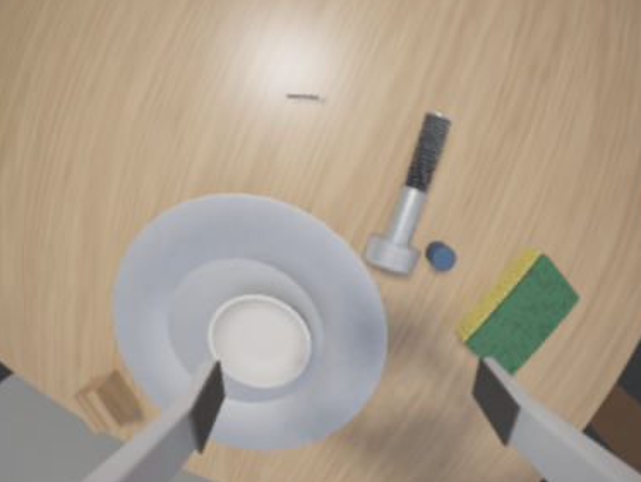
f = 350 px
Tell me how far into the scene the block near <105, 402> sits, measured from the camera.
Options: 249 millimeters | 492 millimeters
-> 249 millimeters
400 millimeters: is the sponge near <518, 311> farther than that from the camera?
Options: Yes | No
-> No
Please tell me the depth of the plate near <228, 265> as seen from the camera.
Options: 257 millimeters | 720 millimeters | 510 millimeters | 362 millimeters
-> 257 millimeters
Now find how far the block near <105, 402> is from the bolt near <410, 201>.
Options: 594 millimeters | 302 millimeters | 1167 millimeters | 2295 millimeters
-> 302 millimeters
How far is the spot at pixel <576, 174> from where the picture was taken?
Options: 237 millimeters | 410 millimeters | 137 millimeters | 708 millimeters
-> 237 millimeters
